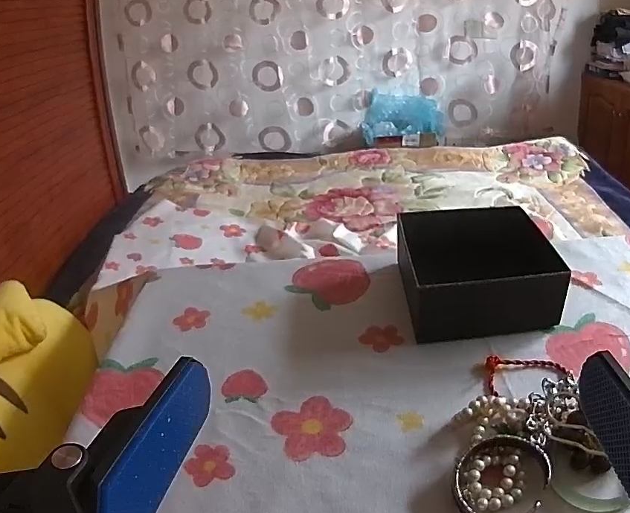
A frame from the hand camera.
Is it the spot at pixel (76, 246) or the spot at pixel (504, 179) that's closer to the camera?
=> The spot at pixel (76, 246).
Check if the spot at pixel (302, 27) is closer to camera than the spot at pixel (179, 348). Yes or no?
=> No.
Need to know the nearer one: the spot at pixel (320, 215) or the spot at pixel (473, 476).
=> The spot at pixel (473, 476).
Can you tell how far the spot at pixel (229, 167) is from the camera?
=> 1.50 metres.
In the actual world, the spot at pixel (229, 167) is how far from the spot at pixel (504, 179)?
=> 0.90 metres.
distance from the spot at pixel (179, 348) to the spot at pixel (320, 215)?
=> 0.86 metres.
